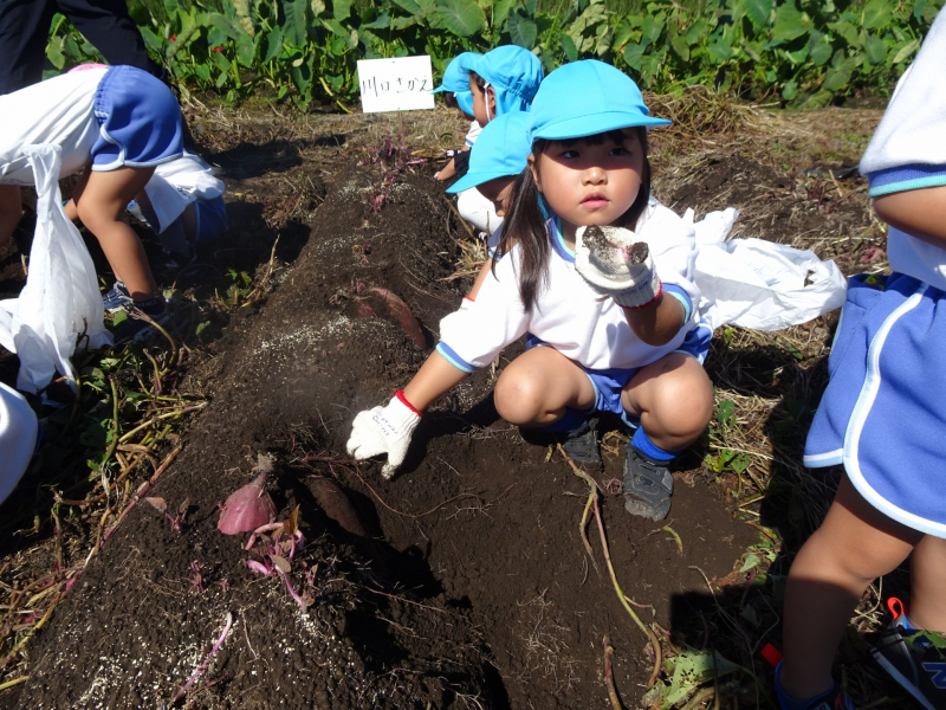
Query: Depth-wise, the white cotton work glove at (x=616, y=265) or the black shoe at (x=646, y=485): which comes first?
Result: The white cotton work glove
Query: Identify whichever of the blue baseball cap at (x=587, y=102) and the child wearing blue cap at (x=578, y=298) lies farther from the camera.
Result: The child wearing blue cap
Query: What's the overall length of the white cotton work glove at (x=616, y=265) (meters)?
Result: 0.14 m
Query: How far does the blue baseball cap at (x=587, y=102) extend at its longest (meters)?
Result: 0.21 m
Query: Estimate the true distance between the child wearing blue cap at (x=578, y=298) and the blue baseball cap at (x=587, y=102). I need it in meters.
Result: 0.35 m
